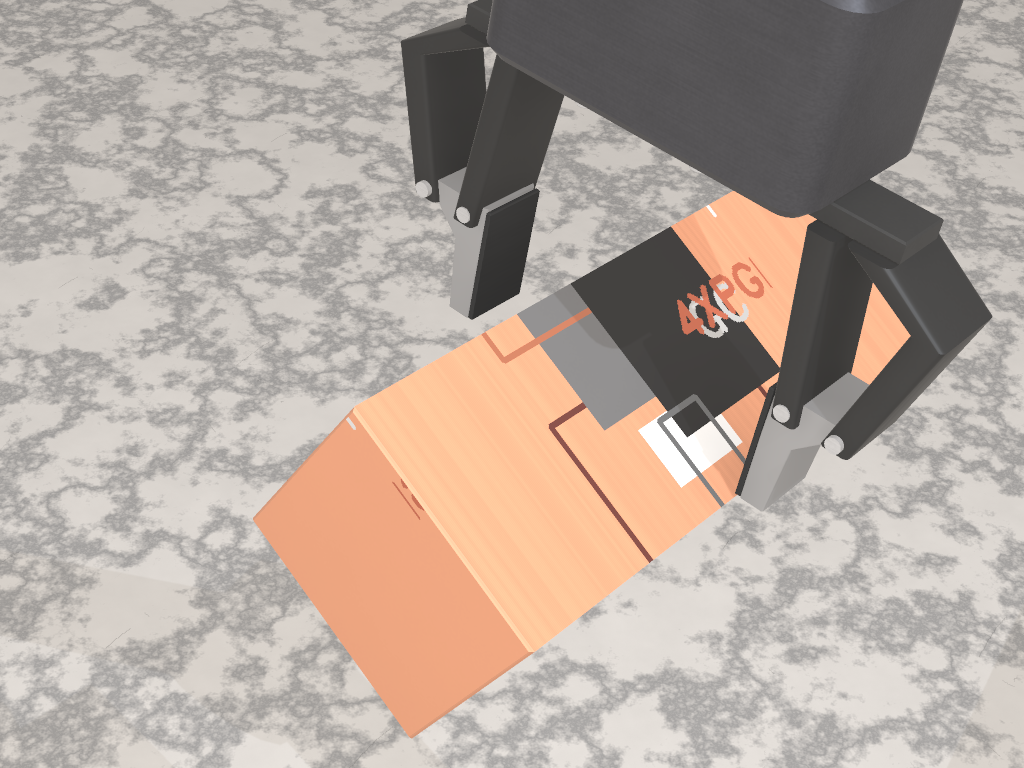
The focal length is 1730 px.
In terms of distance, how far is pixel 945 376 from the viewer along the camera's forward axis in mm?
1834

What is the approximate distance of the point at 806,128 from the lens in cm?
36.4

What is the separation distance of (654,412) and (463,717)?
1013 mm

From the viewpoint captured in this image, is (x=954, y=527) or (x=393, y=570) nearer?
(x=393, y=570)

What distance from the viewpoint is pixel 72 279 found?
1904 mm

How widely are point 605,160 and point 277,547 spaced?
1768 millimetres

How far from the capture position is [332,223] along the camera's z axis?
2.022 metres

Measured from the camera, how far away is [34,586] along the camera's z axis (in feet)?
4.977

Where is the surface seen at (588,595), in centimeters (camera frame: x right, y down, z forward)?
(1.8, 5.0, 40.6)

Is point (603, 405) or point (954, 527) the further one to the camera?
point (954, 527)

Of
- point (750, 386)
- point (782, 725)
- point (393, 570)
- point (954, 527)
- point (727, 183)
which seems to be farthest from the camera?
point (954, 527)

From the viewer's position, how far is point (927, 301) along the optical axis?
1.265ft

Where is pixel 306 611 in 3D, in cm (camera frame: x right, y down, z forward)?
(-17.9, 19.8, 150.8)

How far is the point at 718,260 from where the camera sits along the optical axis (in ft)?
1.585

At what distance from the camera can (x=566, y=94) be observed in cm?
40.5

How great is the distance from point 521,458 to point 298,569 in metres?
0.068

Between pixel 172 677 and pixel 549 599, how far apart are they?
109.6 cm

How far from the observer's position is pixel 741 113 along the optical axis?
37.2 cm

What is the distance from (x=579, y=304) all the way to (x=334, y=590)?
0.316 ft

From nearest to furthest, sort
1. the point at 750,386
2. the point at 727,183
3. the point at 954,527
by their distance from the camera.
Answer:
the point at 727,183 → the point at 750,386 → the point at 954,527

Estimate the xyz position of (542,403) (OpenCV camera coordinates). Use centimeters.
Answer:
(0.8, 0.5, 42.7)

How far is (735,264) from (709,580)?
1.104 metres
